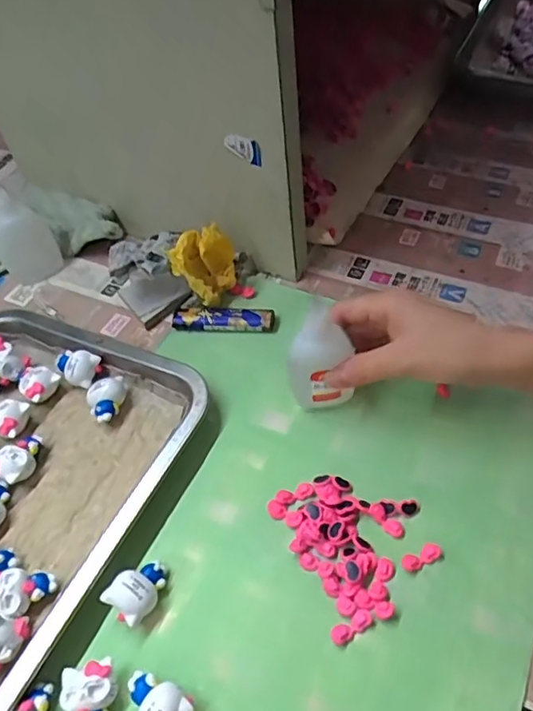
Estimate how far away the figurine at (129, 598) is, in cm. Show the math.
Edges: (166, 568), (119, 618)
True size ≈ 3.8 cm
Apparent size = √((166 - 119)² + (618 - 568)²) = 69 px
Focal length ≈ 550 px
Distance = focal length · true size / apparent size = 550 · 3.8 / 69 = 30.3 cm
